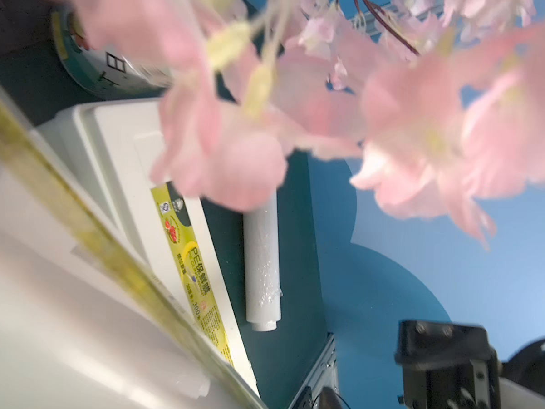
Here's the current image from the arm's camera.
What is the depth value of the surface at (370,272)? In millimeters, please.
roughly 761 mm

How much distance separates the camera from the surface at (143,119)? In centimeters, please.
roughly 20.9 cm

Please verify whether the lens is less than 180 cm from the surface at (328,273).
yes

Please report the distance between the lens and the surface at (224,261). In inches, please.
roughly 16.8 in

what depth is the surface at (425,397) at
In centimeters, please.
roughly 24.9 cm

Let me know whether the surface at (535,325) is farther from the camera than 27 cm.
yes

